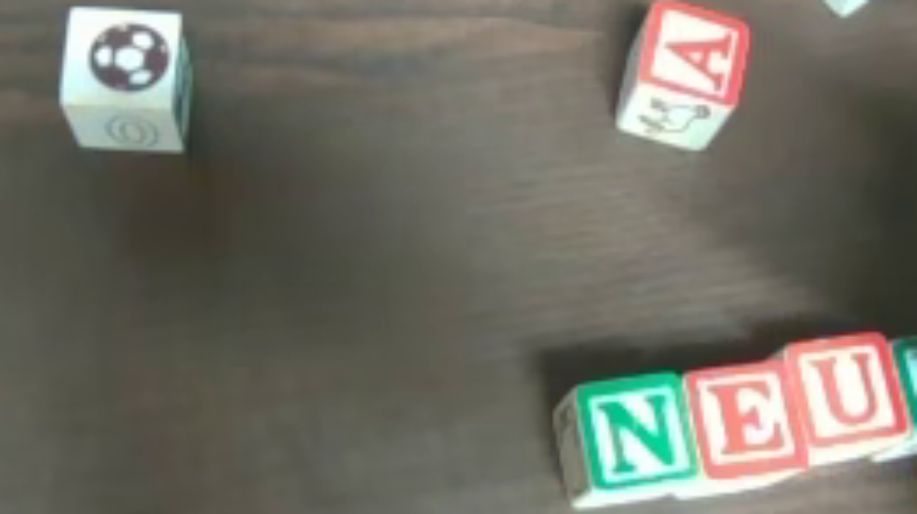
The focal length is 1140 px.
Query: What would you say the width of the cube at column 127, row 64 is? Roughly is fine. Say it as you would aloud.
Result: three centimetres
